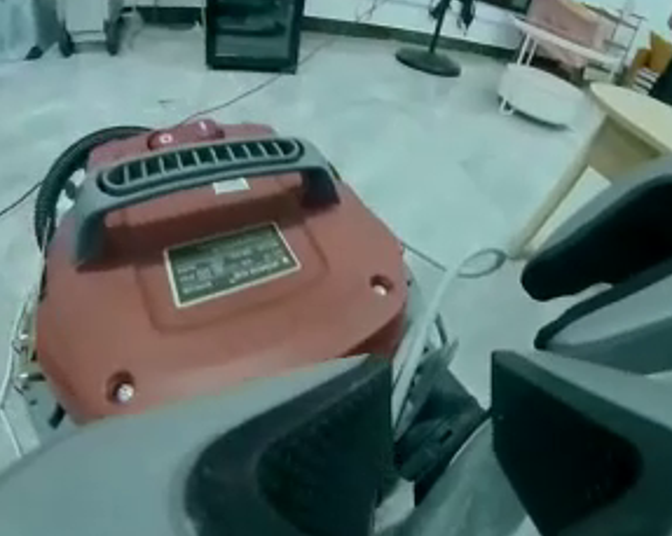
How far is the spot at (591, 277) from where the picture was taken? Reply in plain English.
The estimated depth of the spot at (591, 277) from the camera is 13.6 cm.
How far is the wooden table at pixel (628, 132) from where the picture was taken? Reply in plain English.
The estimated depth of the wooden table at pixel (628, 132) from the camera is 43.3 cm.
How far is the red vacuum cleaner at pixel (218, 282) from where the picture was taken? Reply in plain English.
The estimated depth of the red vacuum cleaner at pixel (218, 282) from the camera is 16.9 cm.
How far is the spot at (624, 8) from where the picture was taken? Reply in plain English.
The estimated depth of the spot at (624, 8) from the camera is 192.9 cm.
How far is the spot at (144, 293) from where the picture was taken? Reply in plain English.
The estimated depth of the spot at (144, 293) from the camera is 15.9 cm.
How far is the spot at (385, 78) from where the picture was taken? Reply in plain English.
The estimated depth of the spot at (385, 78) from the camera is 155.9 cm.
